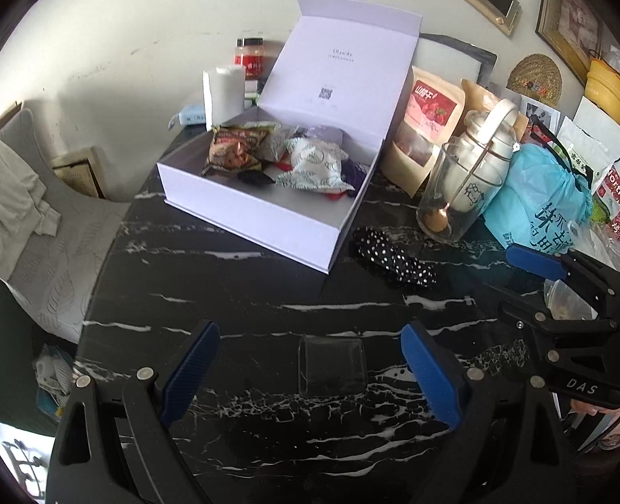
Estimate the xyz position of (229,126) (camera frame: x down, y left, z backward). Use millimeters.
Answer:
(-191, 124, -330)

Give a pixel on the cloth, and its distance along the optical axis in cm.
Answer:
(391, 260), 27.7 cm

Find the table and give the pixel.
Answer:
[242,288]

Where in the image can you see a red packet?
(618, 199)

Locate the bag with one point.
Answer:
(544,199)

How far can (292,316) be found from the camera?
241mm

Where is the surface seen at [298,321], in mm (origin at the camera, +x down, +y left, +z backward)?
(69, 11, -238)

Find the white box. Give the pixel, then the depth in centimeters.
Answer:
[338, 71], 36.9 centimeters

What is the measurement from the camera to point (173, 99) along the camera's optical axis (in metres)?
0.572

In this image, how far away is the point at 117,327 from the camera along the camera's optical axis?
19.8 cm

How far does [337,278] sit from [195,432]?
0.218 metres

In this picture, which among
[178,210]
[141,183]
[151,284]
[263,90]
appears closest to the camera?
[151,284]

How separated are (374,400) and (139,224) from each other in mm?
359

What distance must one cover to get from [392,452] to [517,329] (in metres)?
0.253

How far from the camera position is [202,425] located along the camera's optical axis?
0.526 ft

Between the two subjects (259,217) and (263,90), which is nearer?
(259,217)

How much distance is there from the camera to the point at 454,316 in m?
0.261

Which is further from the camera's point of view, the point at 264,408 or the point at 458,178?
the point at 458,178

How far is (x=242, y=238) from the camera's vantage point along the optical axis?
0.293 metres

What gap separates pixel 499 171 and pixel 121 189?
3.922ft

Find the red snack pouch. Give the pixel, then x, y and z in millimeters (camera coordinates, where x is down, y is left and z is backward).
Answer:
(429, 111), at (-216, -183, -304)

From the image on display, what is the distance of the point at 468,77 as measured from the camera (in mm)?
317

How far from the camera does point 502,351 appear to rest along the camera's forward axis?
0.760 feet
